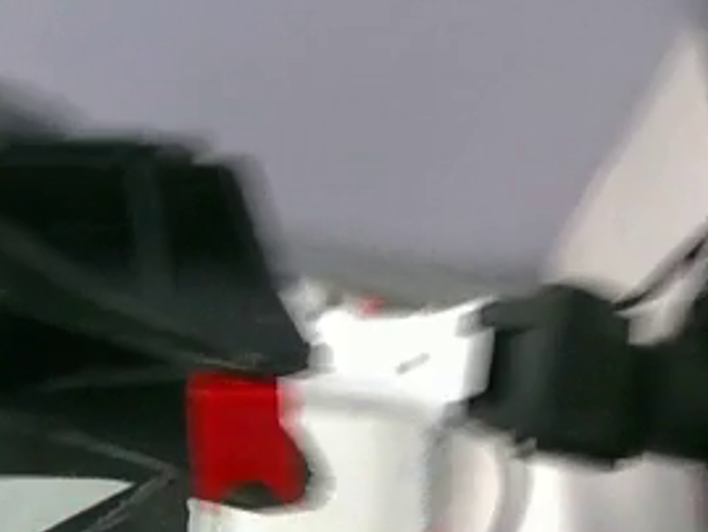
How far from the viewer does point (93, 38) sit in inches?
29.74

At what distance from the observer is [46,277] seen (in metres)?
0.210

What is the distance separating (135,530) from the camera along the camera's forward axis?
0.129 metres

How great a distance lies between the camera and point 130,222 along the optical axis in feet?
0.786

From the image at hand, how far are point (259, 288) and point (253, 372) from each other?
0.031m

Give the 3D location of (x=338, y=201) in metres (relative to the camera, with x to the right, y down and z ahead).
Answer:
(-0.011, -0.051, 0.856)

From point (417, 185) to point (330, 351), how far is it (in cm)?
33.1

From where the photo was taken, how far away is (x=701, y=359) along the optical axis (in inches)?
20.58

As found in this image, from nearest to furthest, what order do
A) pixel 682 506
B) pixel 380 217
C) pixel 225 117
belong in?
1. pixel 682 506
2. pixel 225 117
3. pixel 380 217

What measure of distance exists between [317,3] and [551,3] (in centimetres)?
15.7

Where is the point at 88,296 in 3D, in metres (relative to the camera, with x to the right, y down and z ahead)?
(-0.050, 0.006, 0.206)

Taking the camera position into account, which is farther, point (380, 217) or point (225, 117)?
point (380, 217)

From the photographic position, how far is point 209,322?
7.75 inches

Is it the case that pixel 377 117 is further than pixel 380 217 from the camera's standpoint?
No

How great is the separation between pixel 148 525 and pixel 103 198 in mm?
121

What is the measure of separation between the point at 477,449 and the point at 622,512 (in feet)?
1.179

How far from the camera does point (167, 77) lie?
2.546 feet

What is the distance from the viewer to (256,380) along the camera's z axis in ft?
0.622

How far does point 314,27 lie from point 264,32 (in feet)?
0.113

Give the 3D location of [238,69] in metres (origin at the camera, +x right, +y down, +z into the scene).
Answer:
(-0.079, -0.137, 0.764)

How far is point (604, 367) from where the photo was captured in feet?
1.595

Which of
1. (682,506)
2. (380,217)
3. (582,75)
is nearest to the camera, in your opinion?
(682,506)
